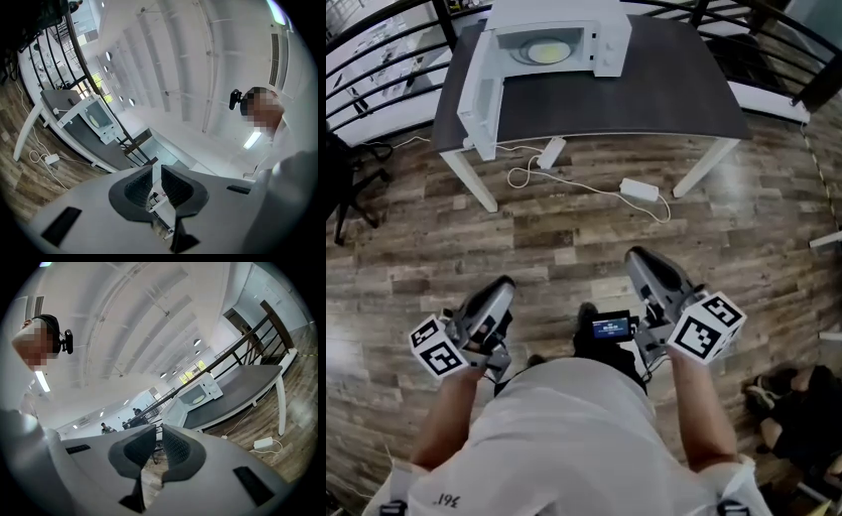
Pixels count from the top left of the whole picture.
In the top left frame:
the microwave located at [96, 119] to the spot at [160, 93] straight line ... 408.3 centimeters
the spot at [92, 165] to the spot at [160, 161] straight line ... 412.2 centimeters
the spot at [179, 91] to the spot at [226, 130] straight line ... 244.7 centimeters
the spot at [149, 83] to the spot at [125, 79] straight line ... 268.7 centimeters
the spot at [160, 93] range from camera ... 419.3 centimeters
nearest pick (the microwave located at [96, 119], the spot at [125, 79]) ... the microwave located at [96, 119]
